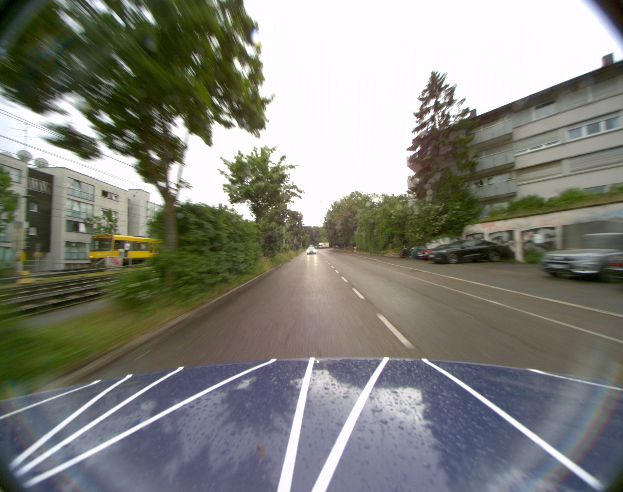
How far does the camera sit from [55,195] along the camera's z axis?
1057 inches

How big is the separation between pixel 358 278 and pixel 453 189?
1507 cm

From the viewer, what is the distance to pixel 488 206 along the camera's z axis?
22664mm

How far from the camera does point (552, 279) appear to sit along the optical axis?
336 inches

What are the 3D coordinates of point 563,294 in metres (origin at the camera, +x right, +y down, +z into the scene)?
(7.85, 1.43, 6.85)

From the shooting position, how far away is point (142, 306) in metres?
4.92

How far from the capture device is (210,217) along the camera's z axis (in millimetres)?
7514

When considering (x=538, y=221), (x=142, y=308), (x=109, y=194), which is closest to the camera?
(x=142, y=308)

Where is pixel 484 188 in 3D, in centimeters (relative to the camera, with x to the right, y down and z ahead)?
(1693, -590, 2161)

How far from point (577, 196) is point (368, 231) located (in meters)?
18.8

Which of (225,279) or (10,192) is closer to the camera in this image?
(225,279)

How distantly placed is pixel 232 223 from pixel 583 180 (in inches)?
1091

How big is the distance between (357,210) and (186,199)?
4319 centimetres

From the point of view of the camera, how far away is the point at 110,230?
3069 centimetres

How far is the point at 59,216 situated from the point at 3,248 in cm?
643

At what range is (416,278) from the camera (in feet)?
36.5

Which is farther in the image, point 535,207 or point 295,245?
point 295,245

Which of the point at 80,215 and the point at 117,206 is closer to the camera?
the point at 80,215

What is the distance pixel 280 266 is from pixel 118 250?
62.0 feet

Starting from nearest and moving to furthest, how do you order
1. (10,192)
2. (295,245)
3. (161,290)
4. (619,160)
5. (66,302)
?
(161,290) → (66,302) → (619,160) → (10,192) → (295,245)

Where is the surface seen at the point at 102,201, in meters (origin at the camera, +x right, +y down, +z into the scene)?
(-30.49, -6.73, 31.70)

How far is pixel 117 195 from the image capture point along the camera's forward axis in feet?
113

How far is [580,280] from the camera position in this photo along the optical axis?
7358 millimetres
